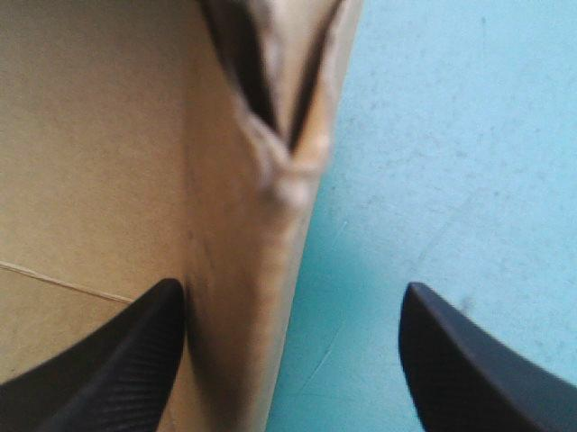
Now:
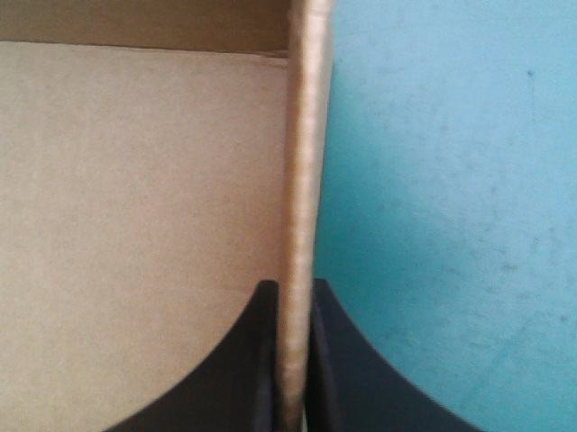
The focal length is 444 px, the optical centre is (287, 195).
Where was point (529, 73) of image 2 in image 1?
[483, 20]
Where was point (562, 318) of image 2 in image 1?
[496, 192]
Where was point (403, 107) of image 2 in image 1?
[396, 33]
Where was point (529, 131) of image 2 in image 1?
[481, 58]
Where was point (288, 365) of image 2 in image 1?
moved
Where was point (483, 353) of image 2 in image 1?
[439, 216]
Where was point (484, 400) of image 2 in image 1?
[437, 252]
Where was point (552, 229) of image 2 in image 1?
[492, 128]
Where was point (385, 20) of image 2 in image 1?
out of view
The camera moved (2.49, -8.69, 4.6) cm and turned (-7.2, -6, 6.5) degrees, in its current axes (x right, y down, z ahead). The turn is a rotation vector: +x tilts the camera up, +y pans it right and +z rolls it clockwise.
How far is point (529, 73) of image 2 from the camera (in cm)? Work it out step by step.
Match in image 1: (483, 20)
Lens distortion: small
With the camera's turn undone = (483, 20) rotated by (7.2, 6, -6.5) degrees = (529, -87)
Disparity in y = -87 - 73 = -160 px
Pixels from centre = -87 - 195 = -282 px
Depth = (focal length * move down - pixels from centre * move ahead) / disparity = (444 * (-8.69) - (-282) * 4.6) / (-160) = (-3858.36 - (-1297.2)) / (-160) = -2561.16 / (-160) = 16.0 cm
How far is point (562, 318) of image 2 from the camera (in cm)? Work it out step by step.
Match in image 1: (496, 192)
Lens distortion: small
With the camera's turn undone = (496, 192) rotated by (7.2, 6, -6.5) degrees = (554, 106)
Disparity in y = 106 - 318 = -212 px
Pixels from centre = 106 - 195 = -89 px
Depth = (focal length * move down - pixels from centre * move ahead) / disparity = (444 * (-8.69) - (-89) * 4.6) / (-212) = (-3858.36 - (-409.4)) / (-212) = -3448.96 / (-212) = 16.3 cm
